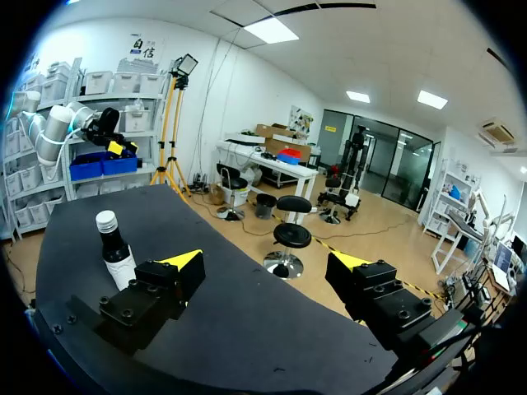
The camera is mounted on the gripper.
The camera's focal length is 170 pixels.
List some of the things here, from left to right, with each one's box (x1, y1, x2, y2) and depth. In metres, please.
1. white metal shelf: [71, 162, 156, 184], 1.529 m
2. white storage bin: [124, 110, 151, 132], 1.174 m
3. white storage bin: [139, 73, 162, 95], 1.164 m
4. yellow tripod: [150, 76, 191, 203], 1.412 m
5. white table: [216, 141, 318, 225], 2.603 m
6. black trash can: [255, 193, 277, 220], 2.135 m

